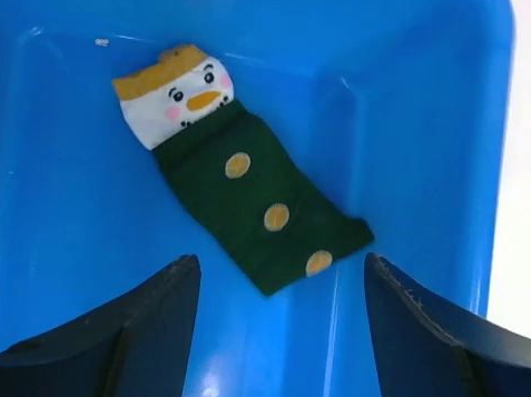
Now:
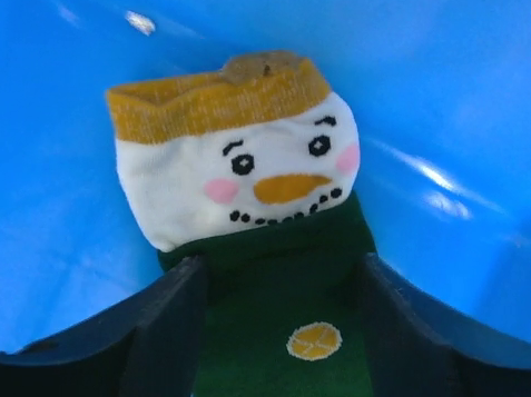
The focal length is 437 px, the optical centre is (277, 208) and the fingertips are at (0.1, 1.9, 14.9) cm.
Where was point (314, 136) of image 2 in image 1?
[205, 74]
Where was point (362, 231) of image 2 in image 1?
[244, 112]
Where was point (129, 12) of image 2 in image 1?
[96, 39]
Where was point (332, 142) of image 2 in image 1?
[214, 75]
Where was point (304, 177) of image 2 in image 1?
[208, 94]
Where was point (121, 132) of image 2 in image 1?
[122, 97]
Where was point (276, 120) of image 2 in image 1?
[186, 72]
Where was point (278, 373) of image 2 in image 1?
[228, 188]
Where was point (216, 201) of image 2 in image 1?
[172, 118]
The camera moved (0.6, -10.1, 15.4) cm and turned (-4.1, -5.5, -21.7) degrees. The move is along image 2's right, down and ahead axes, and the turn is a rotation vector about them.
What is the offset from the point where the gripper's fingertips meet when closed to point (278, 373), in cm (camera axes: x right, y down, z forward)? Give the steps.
In image 1: (228, 188)
Lens distortion: small
With the camera's turn undone = (228, 188) rotated by (4.1, 5.5, 21.7) degrees = (286, 148)
Parallax in y = 148 − 373 = -225 px
Pixels from centre = 148 − 208 = -60 px
Depth = (focal length × move down − pixels from centre × move ahead) ÷ parallax = (437 × (-10.1) − (-60) × 15.4) ÷ (-225) = (-4413.7 − (-924)) ÷ (-225) = -3489.7 ÷ (-225) = 15.5 cm
Right of the camera = (x − centre x) × depth ÷ focal length = (278 − 277) × 15.5 ÷ 437 = 0.0 cm
Down from the camera = (y − centre y) × depth ÷ focal length = (373 − 208) × 15.5 ÷ 437 = 5.9 cm
From the fingertips = (right, down, depth) − fingertips = (0.0, 5.9, 15.5) − (0.1, 1.9, 14.9) = (-0.1, 4.0, 0.6) cm
Between the fingers? no
